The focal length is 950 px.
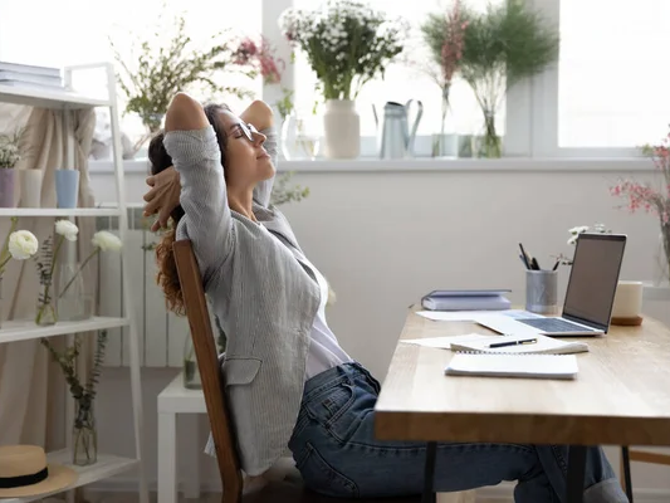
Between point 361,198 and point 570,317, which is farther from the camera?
point 361,198

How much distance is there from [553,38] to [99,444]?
207 centimetres

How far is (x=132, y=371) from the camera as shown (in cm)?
292

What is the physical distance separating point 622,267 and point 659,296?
37 cm

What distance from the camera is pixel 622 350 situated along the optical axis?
1.73m

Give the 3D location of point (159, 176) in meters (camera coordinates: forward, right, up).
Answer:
(1.83, -0.34, 0.14)

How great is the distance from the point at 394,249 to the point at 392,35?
0.70 m

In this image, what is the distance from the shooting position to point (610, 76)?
127 inches

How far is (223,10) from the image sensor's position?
3384 millimetres

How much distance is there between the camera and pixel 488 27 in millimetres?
3170

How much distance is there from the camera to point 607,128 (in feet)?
10.6

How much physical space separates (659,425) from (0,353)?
2252 mm

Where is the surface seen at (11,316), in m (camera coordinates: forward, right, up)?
(2.92, -0.99, -0.20)

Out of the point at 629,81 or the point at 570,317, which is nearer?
the point at 570,317

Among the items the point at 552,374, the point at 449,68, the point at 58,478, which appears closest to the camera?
the point at 552,374

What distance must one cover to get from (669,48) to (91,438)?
2250mm

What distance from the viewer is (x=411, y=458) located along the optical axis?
63.1 inches

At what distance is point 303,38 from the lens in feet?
10.2

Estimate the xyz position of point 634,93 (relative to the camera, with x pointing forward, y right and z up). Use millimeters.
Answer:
(3215, 1013, 534)

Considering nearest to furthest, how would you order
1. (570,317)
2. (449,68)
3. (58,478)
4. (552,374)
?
(552,374) → (570,317) → (58,478) → (449,68)

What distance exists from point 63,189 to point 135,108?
21.9 inches

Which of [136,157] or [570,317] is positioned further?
[136,157]

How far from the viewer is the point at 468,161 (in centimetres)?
309
